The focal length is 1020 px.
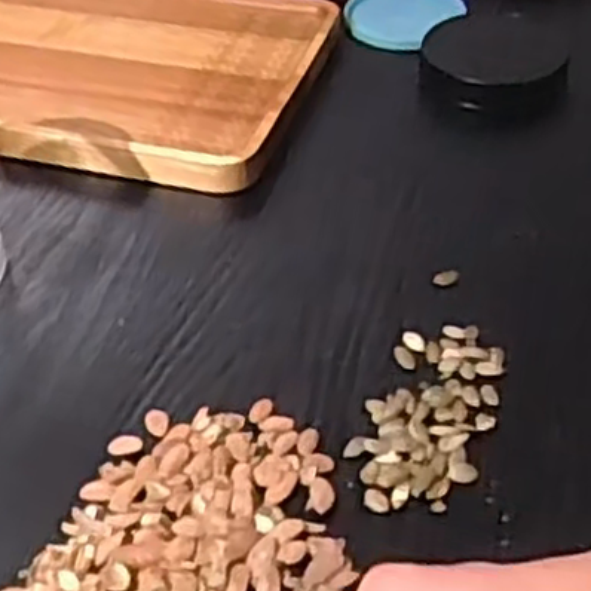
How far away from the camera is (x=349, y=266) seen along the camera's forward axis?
1.639 feet

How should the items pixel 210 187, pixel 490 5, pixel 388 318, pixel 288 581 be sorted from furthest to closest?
pixel 490 5 > pixel 210 187 > pixel 388 318 > pixel 288 581

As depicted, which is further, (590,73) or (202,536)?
(590,73)

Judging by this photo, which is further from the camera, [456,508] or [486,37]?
[486,37]

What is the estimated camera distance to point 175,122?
1.899 ft

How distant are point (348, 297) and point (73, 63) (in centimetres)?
26.5

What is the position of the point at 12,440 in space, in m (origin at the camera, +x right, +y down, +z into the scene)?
(-0.118, 0.060, 0.436)

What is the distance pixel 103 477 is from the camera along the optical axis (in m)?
0.412

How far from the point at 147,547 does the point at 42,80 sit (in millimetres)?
334

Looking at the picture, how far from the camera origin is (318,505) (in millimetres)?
399

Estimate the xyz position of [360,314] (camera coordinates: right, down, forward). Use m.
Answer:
(0.030, 0.008, 0.475)

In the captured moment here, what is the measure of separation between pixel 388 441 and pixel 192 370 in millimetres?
97

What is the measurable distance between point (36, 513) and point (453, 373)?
180 mm

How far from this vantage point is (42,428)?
1.445ft

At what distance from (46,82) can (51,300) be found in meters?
0.184

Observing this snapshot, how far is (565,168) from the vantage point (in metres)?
0.547

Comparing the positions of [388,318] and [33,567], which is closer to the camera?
[33,567]

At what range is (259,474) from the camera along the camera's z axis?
1.348ft

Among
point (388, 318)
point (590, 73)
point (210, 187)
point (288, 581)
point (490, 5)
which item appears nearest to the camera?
point (288, 581)

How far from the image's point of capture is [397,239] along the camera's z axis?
0.516 metres

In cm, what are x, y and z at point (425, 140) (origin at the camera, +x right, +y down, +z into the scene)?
(7.5, -9.0, 58.2)

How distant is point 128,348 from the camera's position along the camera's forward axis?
470 mm

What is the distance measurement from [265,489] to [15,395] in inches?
4.88
